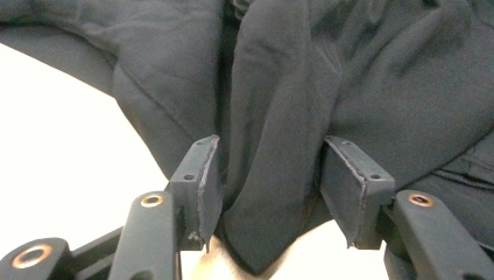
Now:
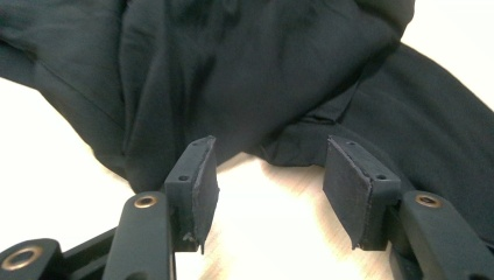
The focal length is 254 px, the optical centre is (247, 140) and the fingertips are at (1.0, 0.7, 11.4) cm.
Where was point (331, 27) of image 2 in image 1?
[488, 47]
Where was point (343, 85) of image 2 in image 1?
[488, 130]
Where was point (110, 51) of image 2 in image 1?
[210, 64]
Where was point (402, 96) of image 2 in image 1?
out of view
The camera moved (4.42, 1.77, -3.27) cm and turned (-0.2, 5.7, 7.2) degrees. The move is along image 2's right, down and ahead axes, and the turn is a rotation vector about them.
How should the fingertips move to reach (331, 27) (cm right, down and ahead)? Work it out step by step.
Match in image 1: (488, 47)
Lens distortion: small
With the camera's turn undone = (488, 47) rotated by (0.2, -5.7, -7.2) degrees = (432, 28)
Parallax in x = 432 - 331 = 101 px
Pixels from centre = 432 - 247 = 185 px
Depth = (focal length * move right - pixels from centre * move ahead) / parallax = (254 * 4.42 - 185 * (-3.27)) / 101 = (1122.68 - (-604.95)) / 101 = 1727.63 / 101 = 17.1 cm
Right of the camera = (x - centre x) * depth / focal length = (331 - 247) * 17.1 / 254 = 5.7 cm
Down from the camera = (y - centre y) * depth / focal length = (27 - 140) * 17.1 / 254 = -7.6 cm
Offset = (right, down, depth) - fingertips = (5.7, -7.6, 17.1) - (1.0, 0.7, 11.4) = (4.7, -8.3, 5.7) cm
Between the fingers? no
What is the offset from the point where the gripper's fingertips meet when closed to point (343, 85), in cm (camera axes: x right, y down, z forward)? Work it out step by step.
Match in image 1: (488, 130)
Lens distortion: small
With the camera's turn undone = (488, 130) rotated by (0.2, -5.7, -7.2) degrees = (441, 104)
Parallax in x = 441 - 343 = 98 px
Pixels from centre = 441 - 247 = 194 px
Depth = (focal length * move right - pixels from centre * move ahead) / parallax = (254 * 4.42 - 194 * (-3.27)) / 98 = (1122.68 - (-634.38)) / 98 = 1757.06 / 98 = 17.9 cm
Right of the camera = (x - centre x) * depth / focal length = (343 - 247) * 17.9 / 254 = 6.8 cm
Down from the camera = (y - centre y) * depth / focal length = (85 - 140) * 17.9 / 254 = -3.9 cm
Offset = (right, down, depth) - fingertips = (6.8, -3.9, 17.9) - (1.0, 0.7, 11.4) = (5.8, -4.6, 6.5) cm
Between the fingers? no
